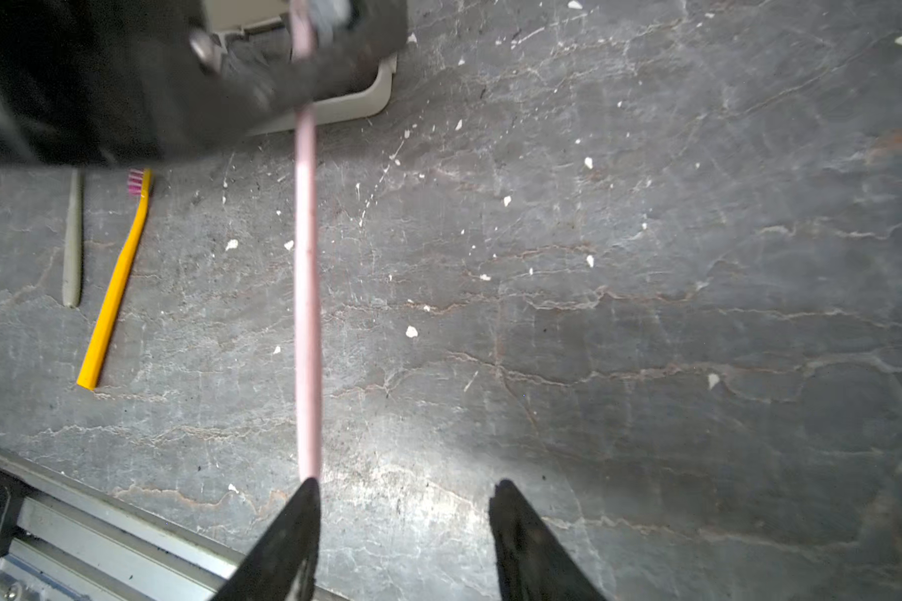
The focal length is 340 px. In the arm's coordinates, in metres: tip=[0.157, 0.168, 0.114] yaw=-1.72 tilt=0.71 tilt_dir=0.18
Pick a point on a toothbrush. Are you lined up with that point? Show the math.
Toothbrush: at (103, 322)
Where the gripper would land, going straight down: (462, 433)
Offset right in the image: about -0.289 m
Offset up in the image: about 0.069 m
Image right, in the arm's axes = (cos(yaw), sin(yaw)) = (cos(-1.72), sin(-1.72)) = (-0.149, -0.989)
Image up, in the arm's axes = (-sin(yaw), cos(yaw)) = (0.989, -0.149)
Move = offset right * image right + offset up * image up = -0.289 * (-0.149, -0.989) + 0.069 * (0.989, -0.149) = (0.111, 0.276) m
Goal = tip + move = (0.157, 0.168) + (0.111, 0.276) = (0.268, 0.444) m
Distance to move = sqrt(0.111^2 + 0.276^2) = 0.297 m
Lined up (within 0.02 m)? 0.297 >= 0.02, so no
